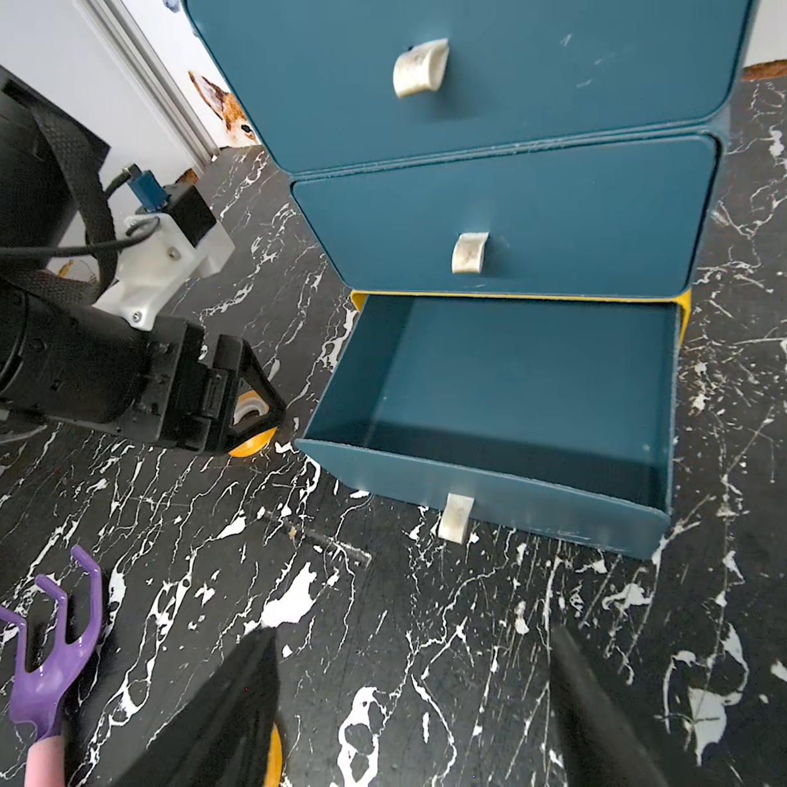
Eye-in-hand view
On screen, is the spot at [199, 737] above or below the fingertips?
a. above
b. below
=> b. below
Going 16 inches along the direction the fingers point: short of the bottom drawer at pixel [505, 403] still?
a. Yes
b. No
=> b. No
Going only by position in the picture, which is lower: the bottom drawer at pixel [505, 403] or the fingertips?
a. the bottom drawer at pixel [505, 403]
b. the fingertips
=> b. the fingertips
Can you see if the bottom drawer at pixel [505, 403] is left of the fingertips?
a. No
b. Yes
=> a. No
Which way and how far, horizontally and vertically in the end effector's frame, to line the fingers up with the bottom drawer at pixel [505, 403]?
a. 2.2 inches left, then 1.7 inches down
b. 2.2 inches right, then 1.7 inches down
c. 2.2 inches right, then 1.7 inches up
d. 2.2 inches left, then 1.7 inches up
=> b. 2.2 inches right, then 1.7 inches down
